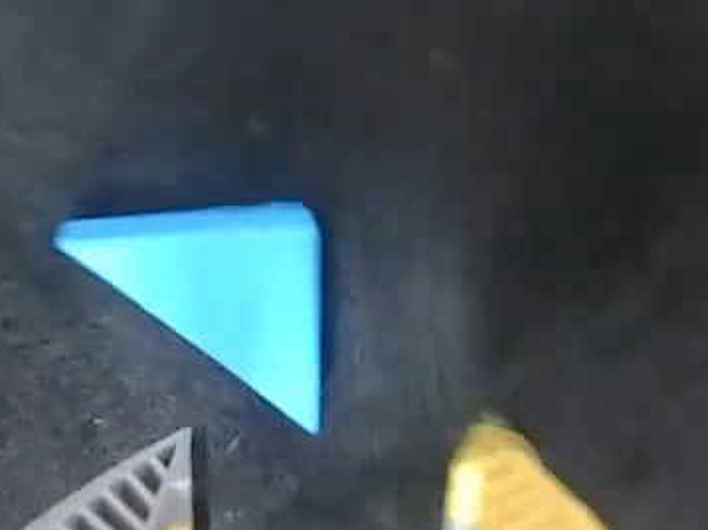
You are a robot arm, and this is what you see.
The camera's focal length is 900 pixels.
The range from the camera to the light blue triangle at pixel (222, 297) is 0.120 meters.
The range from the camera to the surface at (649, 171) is 0.133 meters.
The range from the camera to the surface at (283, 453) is 0.146 meters.
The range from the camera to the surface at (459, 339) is 0.140 meters.
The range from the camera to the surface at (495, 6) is 0.119 meters.
